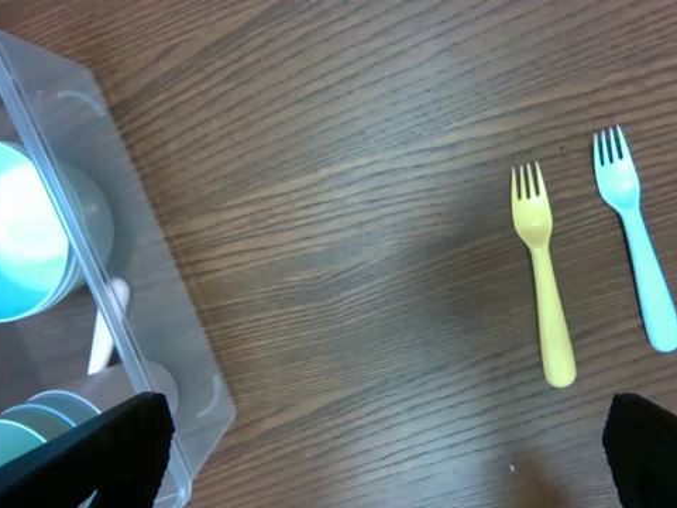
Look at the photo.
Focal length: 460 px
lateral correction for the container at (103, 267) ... left
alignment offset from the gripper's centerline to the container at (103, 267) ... 15.9 cm left, 4.4 cm down
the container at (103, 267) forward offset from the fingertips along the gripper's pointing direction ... 15.9 cm
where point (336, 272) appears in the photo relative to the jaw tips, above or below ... above
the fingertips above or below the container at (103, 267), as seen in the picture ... below
